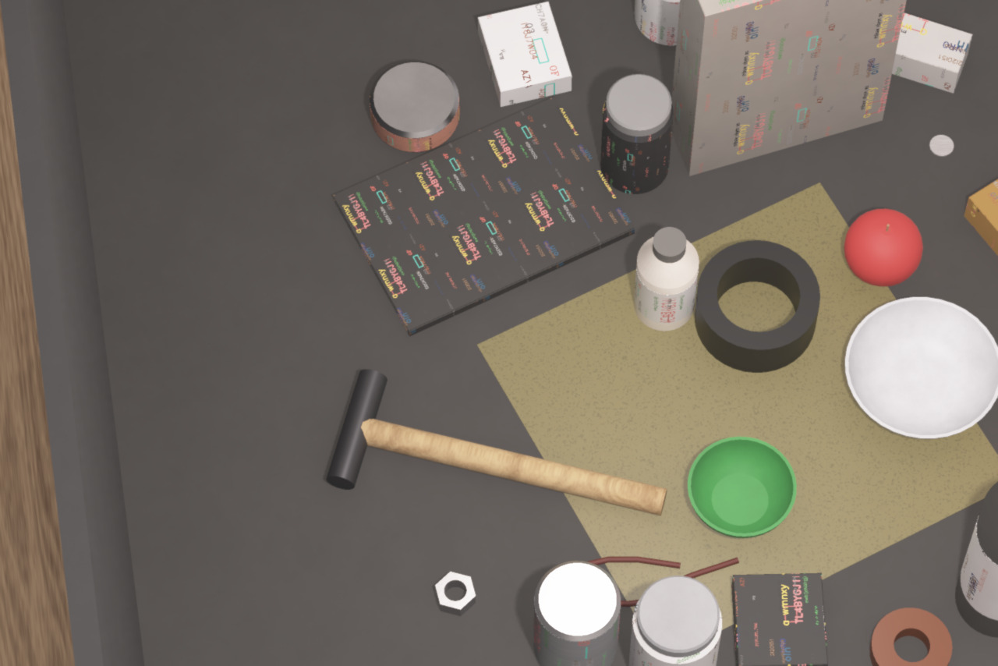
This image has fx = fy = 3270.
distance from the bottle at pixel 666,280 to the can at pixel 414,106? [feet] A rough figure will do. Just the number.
1
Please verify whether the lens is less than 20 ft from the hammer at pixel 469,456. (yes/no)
yes
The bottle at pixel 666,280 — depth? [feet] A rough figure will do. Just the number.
10
